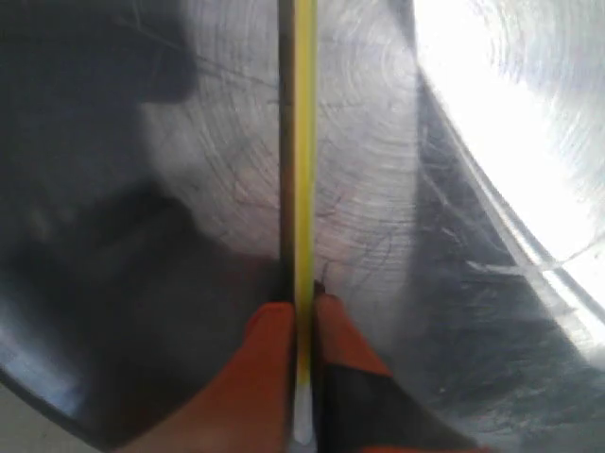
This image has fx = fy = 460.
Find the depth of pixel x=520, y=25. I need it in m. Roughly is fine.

Close to 0.10 meters.

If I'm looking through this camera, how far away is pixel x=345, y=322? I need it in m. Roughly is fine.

Approximately 0.10 meters.

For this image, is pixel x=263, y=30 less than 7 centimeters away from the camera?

No.

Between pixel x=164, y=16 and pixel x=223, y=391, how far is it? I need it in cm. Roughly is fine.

That's roughly 8 centimeters.

